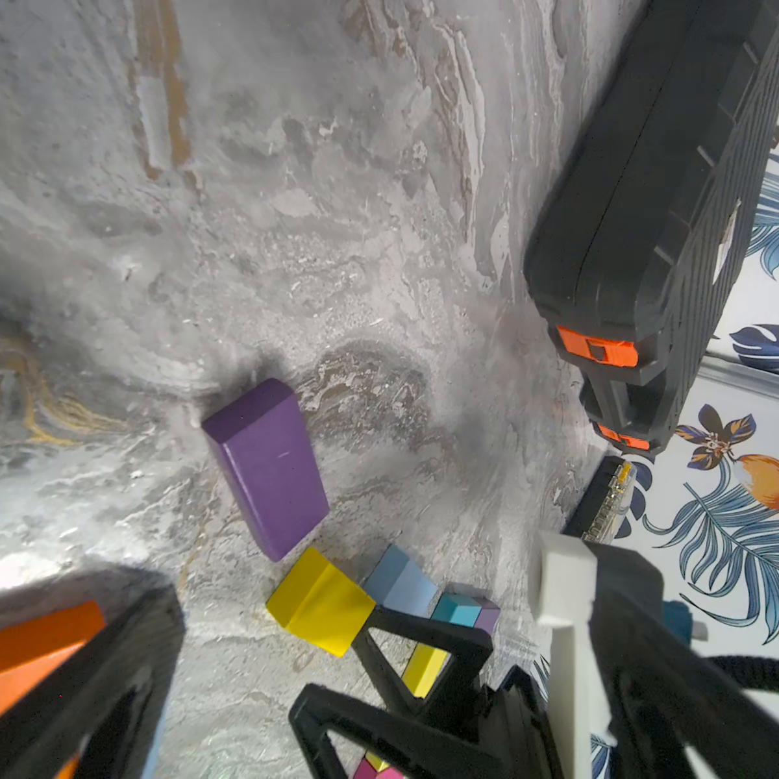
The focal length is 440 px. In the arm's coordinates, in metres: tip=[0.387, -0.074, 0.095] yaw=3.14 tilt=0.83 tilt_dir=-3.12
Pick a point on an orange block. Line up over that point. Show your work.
Orange block: pixel (12, 658)
Spot straight below the gripper: (219, 470)
Gap right in the picture ≈ -0.059 m
Gap up in the picture ≈ -0.021 m
Picture right, in the arm's axes = (cos(yaw), sin(yaw)) = (cos(3.14), sin(3.14)) = (-1.000, 0.002)
Picture up, in the arm's axes = (-sin(yaw), cos(yaw)) = (-0.002, -1.000)
Move = gap right × picture right + gap up × picture up = -0.059 × (-1.000, 0.002) + (-0.021) × (-0.002, -1.000) = (0.059, 0.021) m
Goal = tip + move = (0.387, -0.074) + (0.059, 0.021) = (0.446, -0.053) m
Length of the move = √(0.059² + 0.021²) = 0.063 m
Lined up before moving (within 0.02 m)? 0.063 ≥ 0.02, so no
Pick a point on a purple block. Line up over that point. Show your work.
Purple block: pixel (258, 433)
Spot straight below the gripper: (219, 470)
Gap right in the picture ≈ 0.013 m
Gap up in the picture ≈ 0.009 m
Picture right, in the arm's axes = (cos(yaw), sin(yaw)) = (cos(3.14), sin(3.14)) = (-1.000, 0.002)
Picture up, in the arm's axes = (-sin(yaw), cos(yaw)) = (-0.002, -1.000)
Move = gap right × picture right + gap up × picture up = 0.013 × (-1.000, 0.002) + 0.009 × (-0.002, -1.000) = (-0.013, -0.009) m
Goal = tip + move = (0.387, -0.074) + (-0.013, -0.009) = (0.374, -0.083) m
Length of the move = √((-0.013)² + (-0.009)²) = 0.016 m
Lined up before moving (within 0.02 m)? 0.016 < 0.02, so yes
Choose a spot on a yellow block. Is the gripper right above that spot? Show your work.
Yellow block: pixel (319, 604)
Spot straight below the gripper: (219, 470)
Gap right in the picture ≈ 0.031 m
Gap up in the picture ≈ -0.086 m
Picture right, in the arm's axes = (cos(yaw), sin(yaw)) = (cos(3.14), sin(3.14)) = (-1.000, 0.002)
Picture up, in the arm's axes = (-sin(yaw), cos(yaw)) = (-0.002, -1.000)
Move = gap right × picture right + gap up × picture up = 0.031 × (-1.000, 0.002) + (-0.086) × (-0.002, -1.000) = (-0.031, 0.086) m
Goal = tip + move = (0.387, -0.074) + (-0.031, 0.086) = (0.356, 0.012) m
Length of the move = √((-0.031)² + 0.086²) = 0.091 m
Lined up (within 0.02 m)? 0.091 ≥ 0.02, so no
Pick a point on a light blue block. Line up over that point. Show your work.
Light blue block: pixel (396, 585)
Spot straight below the gripper: (219, 470)
Gap right in the picture ≈ 0.087 m
Gap up in the picture ≈ -0.128 m
Picture right, in the arm's axes = (cos(yaw), sin(yaw)) = (cos(3.14), sin(3.14)) = (-1.000, 0.002)
Picture up, in the arm's axes = (-sin(yaw), cos(yaw)) = (-0.002, -1.000)
Move = gap right × picture right + gap up × picture up = 0.087 × (-1.000, 0.002) + (-0.128) × (-0.002, -1.000) = (-0.087, 0.128) m
Goal = tip + move = (0.387, -0.074) + (-0.087, 0.128) = (0.300, 0.054) m
Length of the move = √((-0.087)² + 0.128²) = 0.155 m
Lined up before moving (within 0.02 m)? 0.155 ≥ 0.02, so no
